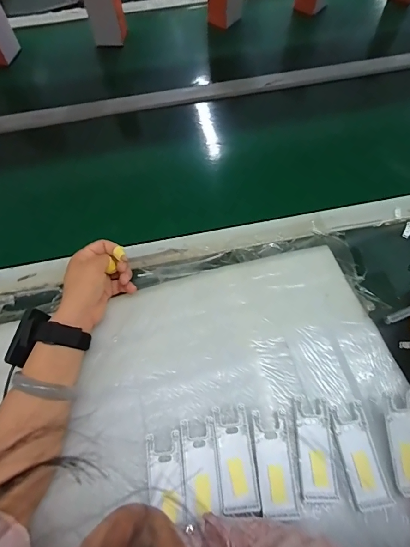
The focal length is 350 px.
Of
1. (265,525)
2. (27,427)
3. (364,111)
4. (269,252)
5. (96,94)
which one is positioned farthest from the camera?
(96,94)

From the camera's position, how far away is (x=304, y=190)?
748mm

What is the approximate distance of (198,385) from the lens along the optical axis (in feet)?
1.42

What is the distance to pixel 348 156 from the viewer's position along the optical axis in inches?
27.27

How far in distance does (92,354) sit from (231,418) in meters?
0.19

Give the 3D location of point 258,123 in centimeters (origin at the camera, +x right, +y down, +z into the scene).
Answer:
(11.7, -32.7, 76.6)

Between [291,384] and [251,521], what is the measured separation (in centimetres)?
15.3

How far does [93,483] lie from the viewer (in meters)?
0.39

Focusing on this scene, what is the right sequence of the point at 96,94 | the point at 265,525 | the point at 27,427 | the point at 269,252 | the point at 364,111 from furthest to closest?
the point at 96,94 > the point at 364,111 > the point at 269,252 > the point at 27,427 > the point at 265,525

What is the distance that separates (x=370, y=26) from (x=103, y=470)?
1.04m

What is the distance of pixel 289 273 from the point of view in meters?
0.49

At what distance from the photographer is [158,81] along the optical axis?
0.78m

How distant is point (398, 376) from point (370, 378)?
34mm

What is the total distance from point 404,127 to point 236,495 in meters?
0.68

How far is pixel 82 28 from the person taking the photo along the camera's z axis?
77.9cm

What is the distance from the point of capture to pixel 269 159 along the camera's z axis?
30.52 inches

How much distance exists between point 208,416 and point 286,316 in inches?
6.35

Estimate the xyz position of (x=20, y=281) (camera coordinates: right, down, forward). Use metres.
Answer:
(-0.268, 0.011, 0.507)

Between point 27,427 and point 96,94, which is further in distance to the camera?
point 96,94

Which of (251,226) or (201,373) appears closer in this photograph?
(201,373)

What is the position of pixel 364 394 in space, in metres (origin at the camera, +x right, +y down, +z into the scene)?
(0.191, 0.144, 0.419)

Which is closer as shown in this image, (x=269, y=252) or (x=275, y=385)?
(x=275, y=385)

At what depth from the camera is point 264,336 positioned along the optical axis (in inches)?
18.00
